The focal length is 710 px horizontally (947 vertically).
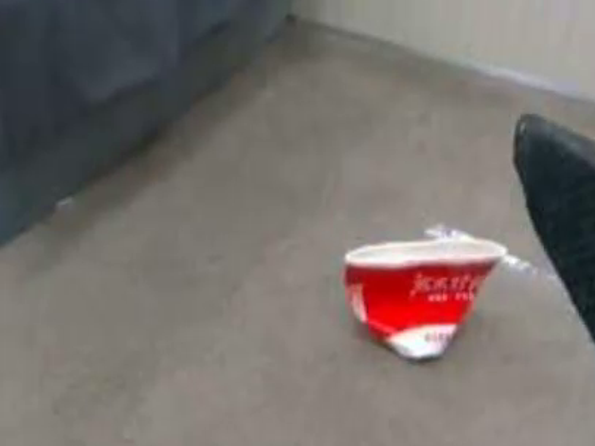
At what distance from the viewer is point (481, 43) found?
1.251m

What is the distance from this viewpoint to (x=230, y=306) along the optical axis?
0.780 meters

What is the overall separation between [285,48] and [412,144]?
12.65 inches

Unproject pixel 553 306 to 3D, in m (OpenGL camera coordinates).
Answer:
(0.267, -0.065, -0.840)

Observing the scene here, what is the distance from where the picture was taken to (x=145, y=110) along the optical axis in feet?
3.221

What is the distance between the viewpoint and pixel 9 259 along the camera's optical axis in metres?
0.799

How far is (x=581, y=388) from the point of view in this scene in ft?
2.466

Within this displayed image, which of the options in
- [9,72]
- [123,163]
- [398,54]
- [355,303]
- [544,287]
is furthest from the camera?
[398,54]

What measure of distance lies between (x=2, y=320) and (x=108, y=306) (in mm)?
114

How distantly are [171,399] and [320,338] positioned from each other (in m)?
0.168

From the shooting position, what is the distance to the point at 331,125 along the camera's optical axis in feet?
3.598

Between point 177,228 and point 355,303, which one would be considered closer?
point 355,303

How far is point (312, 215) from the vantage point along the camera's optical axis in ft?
3.028

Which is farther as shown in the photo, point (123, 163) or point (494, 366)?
point (123, 163)

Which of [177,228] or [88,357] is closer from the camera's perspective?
[88,357]

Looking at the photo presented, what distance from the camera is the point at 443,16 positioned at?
126.2 cm

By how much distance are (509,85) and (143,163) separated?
621 mm

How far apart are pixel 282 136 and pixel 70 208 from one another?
12.96 inches

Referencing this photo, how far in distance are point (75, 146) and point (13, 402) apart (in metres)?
0.291

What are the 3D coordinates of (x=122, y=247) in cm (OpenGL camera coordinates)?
(-20.7, -2.4, -83.3)

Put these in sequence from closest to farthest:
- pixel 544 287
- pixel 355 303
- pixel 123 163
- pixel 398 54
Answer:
pixel 355 303
pixel 544 287
pixel 123 163
pixel 398 54

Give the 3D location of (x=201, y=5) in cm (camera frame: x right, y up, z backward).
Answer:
(-13.0, 22.0, -95.5)

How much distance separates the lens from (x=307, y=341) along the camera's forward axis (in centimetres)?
75.6
